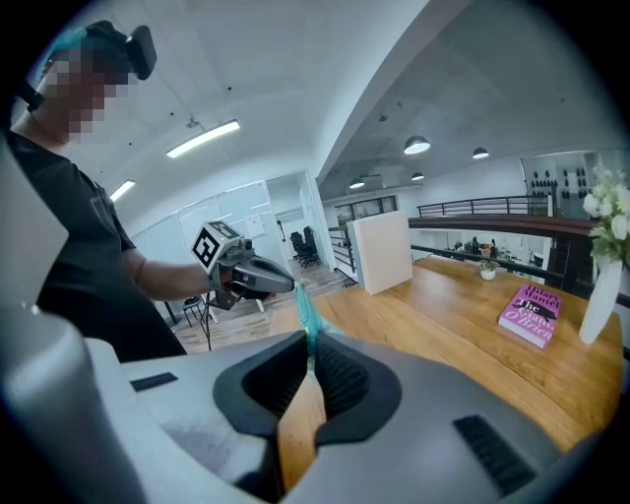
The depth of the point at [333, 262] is 3.4m.
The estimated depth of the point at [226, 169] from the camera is 2.5m.
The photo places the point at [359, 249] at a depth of 0.6m.
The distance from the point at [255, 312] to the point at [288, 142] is 3.3m.
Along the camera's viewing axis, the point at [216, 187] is 2.6m out.
